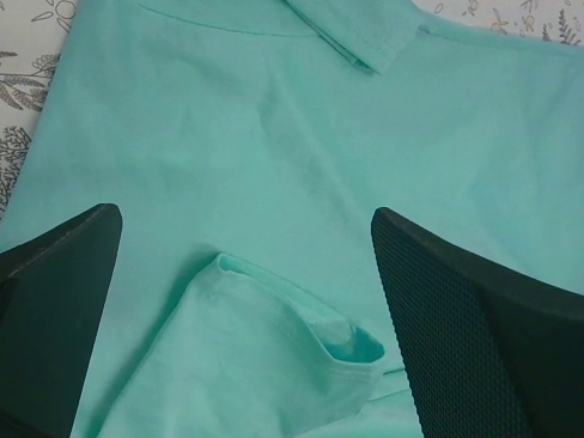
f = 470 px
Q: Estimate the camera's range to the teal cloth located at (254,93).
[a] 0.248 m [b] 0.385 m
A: [a] 0.248 m
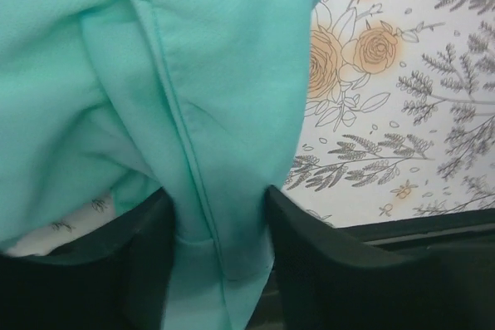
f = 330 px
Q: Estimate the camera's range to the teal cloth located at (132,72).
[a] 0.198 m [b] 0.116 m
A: [b] 0.116 m
